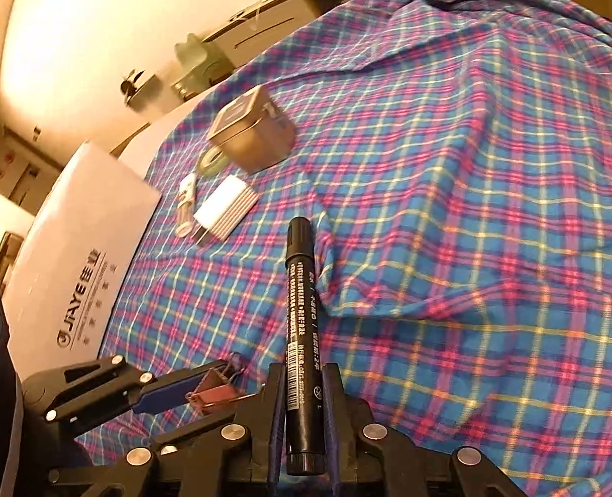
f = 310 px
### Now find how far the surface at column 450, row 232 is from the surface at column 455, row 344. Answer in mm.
Somewhere around 54 mm.

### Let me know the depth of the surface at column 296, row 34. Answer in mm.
I'd say 314 mm.

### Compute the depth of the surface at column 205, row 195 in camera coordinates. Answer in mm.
Estimated at 279 mm.

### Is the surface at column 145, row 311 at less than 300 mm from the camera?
yes

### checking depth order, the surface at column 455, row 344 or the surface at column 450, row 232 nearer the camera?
Closer: the surface at column 455, row 344

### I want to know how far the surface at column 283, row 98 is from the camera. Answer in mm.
It's roughly 304 mm from the lens.

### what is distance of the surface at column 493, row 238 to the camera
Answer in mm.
Approximately 121 mm.

